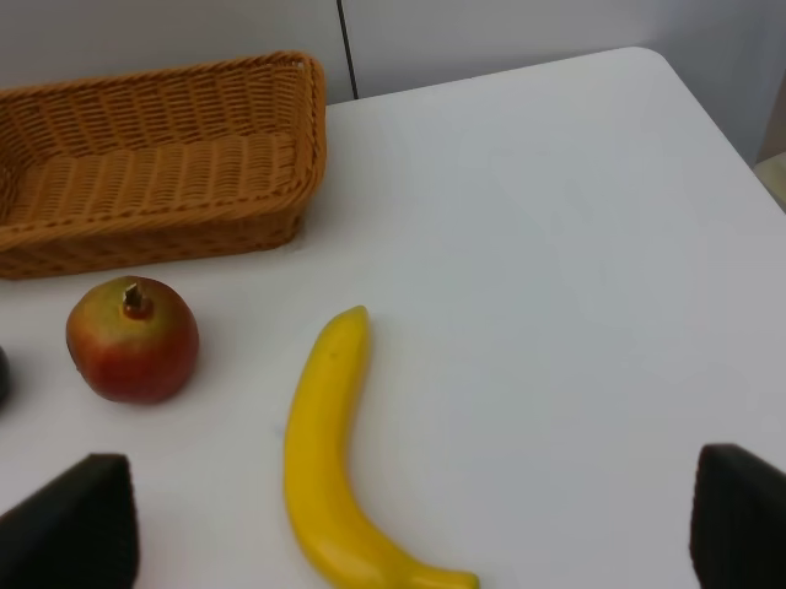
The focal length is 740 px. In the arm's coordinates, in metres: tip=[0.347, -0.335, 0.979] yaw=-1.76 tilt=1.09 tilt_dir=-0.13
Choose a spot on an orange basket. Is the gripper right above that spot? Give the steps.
Orange basket: at (161, 226)
Spot straight below the gripper: below the image
Offset right in the image ≈ -0.175 m
Offset up in the image ≈ 0.291 m
Image right, in the arm's axes = (cos(yaw), sin(yaw)) = (cos(-1.76), sin(-1.76)) = (-0.188, -0.982)
Image up, in the arm's axes = (-sin(yaw), cos(yaw)) = (0.982, -0.188)
Move = offset right · image right + offset up · image up = -0.175 · (-0.188, -0.982) + 0.291 · (0.982, -0.188) = (0.319, 0.117) m
Goal = tip + move = (0.347, -0.335) + (0.319, 0.117) = (0.666, -0.218) m
Distance to move = √(0.319² + 0.117²) = 0.340 m
Lined up (within 0.02 m)? 0.340 ≥ 0.02, so no
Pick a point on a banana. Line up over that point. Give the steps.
Banana: at (326, 455)
Spot straight below the gripper: below the image
Offset right in the image ≈ -0.067 m
Offset up in the image ≈ 0.135 m
Image right, in the arm's axes = (cos(yaw), sin(yaw)) = (cos(-1.76), sin(-1.76)) = (-0.188, -0.982)
Image up, in the arm's axes = (-sin(yaw), cos(yaw)) = (0.982, -0.188)
Move = offset right · image right + offset up · image up = -0.067 · (-0.188, -0.982) + 0.135 · (0.982, -0.188) = (0.145, 0.040) m
Goal = tip + move = (0.347, -0.335) + (0.145, 0.040) = (0.492, -0.295) m
Distance to move = √(0.145² + 0.040²) = 0.150 m
Already lined up (within 0.02 m)? 0.150 ≥ 0.02, so no
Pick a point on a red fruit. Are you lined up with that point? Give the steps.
Red fruit: at (133, 342)
Spot straight below the gripper: below the image
Offset right in the image ≈ -0.170 m
Offset up in the image ≈ 0.192 m
Image right, in the arm's axes = (cos(yaw), sin(yaw)) = (cos(-1.76), sin(-1.76)) = (-0.188, -0.982)
Image up, in the arm's axes = (-sin(yaw), cos(yaw)) = (0.982, -0.188)
Move = offset right · image right + offset up · image up = -0.170 · (-0.188, -0.982) + 0.192 · (0.982, -0.188) = (0.221, 0.131) m
Goal = tip + move = (0.347, -0.335) + (0.221, 0.131) = (0.568, -0.204) m
Distance to move = √(0.221² + 0.131²) = 0.257 m
Lined up (within 0.02 m)? 0.257 ≥ 0.02, so no
